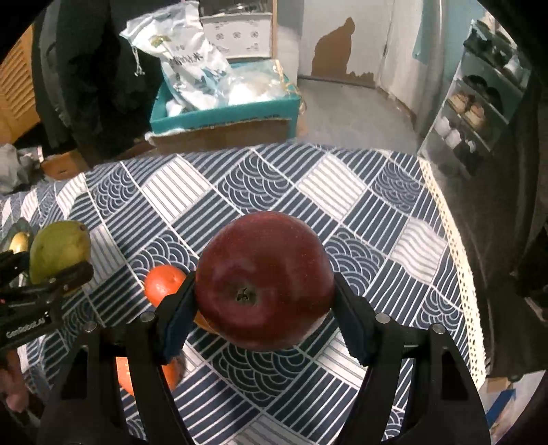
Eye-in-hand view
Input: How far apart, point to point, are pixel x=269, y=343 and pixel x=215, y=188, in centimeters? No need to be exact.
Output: ~21 cm
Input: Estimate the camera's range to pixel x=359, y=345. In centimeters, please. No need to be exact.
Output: 6 cm, roughly.
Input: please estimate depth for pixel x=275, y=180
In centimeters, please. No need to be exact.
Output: Looks like 27 cm.
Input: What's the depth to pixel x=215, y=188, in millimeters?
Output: It's roughly 261 mm from the lens.
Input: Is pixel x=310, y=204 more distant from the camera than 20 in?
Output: no
